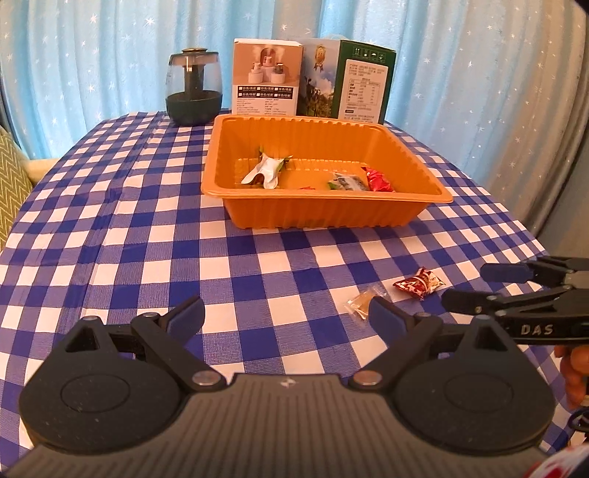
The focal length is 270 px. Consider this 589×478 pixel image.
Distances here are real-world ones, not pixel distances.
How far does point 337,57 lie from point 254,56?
15.8cm

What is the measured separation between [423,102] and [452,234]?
656 millimetres

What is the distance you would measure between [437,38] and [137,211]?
0.937 metres

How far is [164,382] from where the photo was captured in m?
0.054

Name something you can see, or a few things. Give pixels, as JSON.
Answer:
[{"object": "clear-wrapped candy", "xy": [363, 302]}]

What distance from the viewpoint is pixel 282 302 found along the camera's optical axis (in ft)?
0.752

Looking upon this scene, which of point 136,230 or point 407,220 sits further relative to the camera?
point 407,220

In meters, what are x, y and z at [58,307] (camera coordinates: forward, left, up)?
(0.182, 0.213, -0.070)

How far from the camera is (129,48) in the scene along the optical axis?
0.636m

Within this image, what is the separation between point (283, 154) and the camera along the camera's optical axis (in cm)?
41.5

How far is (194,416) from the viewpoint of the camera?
45 millimetres

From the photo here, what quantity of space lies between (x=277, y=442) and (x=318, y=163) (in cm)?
41.4

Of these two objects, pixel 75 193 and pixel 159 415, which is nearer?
pixel 159 415

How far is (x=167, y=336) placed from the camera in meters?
0.076

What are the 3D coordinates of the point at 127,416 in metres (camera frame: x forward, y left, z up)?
(0.041, 0.034, -0.039)

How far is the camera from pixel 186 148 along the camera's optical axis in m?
0.440

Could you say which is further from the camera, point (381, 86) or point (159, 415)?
point (381, 86)

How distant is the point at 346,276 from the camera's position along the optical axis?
258mm
